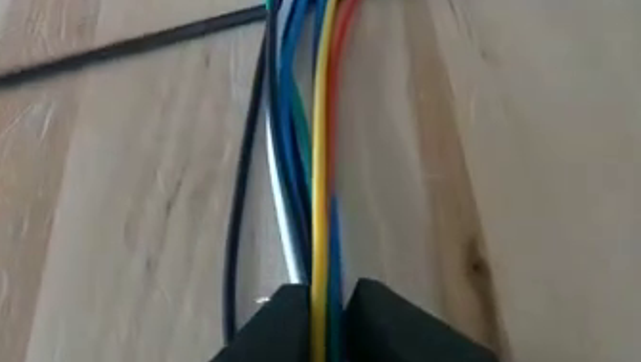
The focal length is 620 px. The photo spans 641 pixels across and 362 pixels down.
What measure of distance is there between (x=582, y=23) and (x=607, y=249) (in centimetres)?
5.6

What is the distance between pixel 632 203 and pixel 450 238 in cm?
3.3

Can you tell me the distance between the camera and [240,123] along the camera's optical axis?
0.432 feet

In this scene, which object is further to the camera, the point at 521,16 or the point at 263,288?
the point at 521,16

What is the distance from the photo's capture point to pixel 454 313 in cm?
10.4

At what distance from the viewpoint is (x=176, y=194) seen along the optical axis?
122 mm

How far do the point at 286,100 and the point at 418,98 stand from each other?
2.8 cm

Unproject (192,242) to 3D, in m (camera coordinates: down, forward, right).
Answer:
(0.012, 0.116, -0.024)

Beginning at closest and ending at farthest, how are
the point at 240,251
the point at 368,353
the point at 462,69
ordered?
the point at 368,353, the point at 240,251, the point at 462,69

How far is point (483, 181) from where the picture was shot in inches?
4.69

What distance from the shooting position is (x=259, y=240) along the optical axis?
4.52 inches

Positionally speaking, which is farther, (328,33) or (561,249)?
(328,33)

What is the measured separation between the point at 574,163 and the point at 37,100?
116mm

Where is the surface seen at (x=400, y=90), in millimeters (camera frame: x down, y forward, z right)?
(-19, 134, 17)

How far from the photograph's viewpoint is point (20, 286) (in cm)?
11.3

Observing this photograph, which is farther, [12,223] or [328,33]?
[328,33]

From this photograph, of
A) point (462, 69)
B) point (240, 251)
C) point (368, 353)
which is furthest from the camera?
point (462, 69)

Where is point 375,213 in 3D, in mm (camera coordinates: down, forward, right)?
(6, 117, 10)

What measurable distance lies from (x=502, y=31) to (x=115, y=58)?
89mm

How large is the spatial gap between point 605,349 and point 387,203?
43 millimetres

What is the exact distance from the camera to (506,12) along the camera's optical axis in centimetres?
14.5

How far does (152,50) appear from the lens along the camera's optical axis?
14.7 cm

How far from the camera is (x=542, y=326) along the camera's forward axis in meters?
0.102
